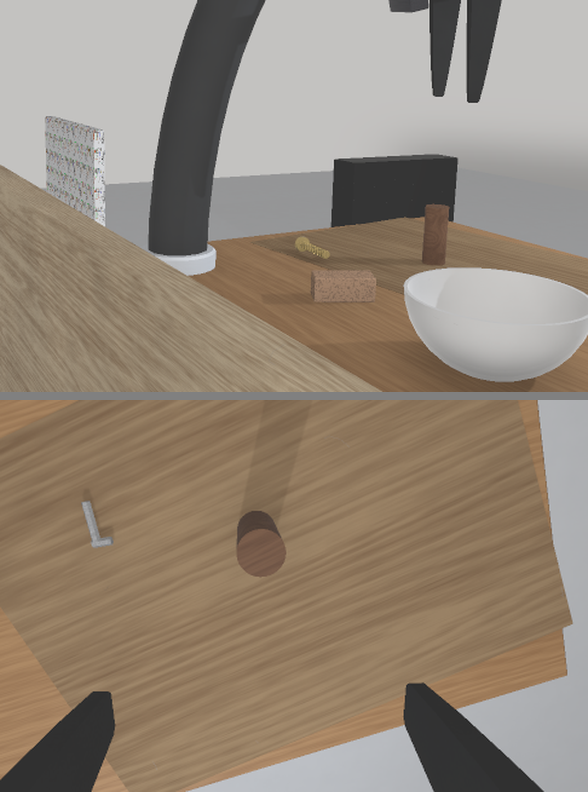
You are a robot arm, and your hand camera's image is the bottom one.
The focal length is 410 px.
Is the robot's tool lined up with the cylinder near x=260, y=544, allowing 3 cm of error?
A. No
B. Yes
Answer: B
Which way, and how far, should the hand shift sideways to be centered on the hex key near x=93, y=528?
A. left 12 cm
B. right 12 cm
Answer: A
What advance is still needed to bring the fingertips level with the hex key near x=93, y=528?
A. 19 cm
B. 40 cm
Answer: A
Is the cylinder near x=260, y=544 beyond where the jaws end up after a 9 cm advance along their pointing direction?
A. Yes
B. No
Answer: A
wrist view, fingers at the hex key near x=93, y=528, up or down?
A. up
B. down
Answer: A
